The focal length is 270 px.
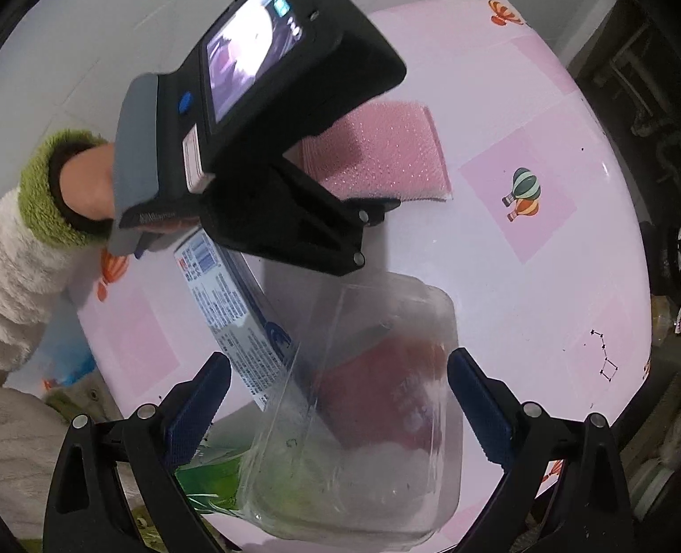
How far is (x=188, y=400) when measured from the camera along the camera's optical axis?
7.0cm

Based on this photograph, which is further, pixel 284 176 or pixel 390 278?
pixel 390 278

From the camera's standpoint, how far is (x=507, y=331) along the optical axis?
0.205 metres

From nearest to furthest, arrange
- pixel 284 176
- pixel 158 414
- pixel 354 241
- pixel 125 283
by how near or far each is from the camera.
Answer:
1. pixel 158 414
2. pixel 284 176
3. pixel 354 241
4. pixel 125 283

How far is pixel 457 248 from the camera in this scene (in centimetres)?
21.2

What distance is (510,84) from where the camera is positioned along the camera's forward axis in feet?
0.655

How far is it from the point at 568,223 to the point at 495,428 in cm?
24.2

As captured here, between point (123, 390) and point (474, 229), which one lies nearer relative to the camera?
point (474, 229)

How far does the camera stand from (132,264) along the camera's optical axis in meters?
0.250

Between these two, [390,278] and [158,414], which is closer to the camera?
[158,414]

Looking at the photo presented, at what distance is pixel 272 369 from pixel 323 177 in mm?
152

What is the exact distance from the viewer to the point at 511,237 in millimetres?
205

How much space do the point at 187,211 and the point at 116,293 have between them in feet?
0.875

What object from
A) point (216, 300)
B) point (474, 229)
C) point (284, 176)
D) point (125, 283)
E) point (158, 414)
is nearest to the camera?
point (158, 414)

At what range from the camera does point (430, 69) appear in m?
0.211

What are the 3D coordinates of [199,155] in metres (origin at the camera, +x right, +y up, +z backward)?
(-0.052, 0.045, -0.084)

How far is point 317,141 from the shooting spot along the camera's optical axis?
0.209 meters

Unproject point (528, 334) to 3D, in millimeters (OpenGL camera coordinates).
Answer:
(172, -52, -203)

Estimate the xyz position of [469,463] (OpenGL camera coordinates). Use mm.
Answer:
(132, -189, -206)

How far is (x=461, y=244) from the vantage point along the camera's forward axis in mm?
211

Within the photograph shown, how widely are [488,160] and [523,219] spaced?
0.062 m

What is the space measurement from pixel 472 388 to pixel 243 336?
6.02 inches

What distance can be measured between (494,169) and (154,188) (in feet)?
0.832
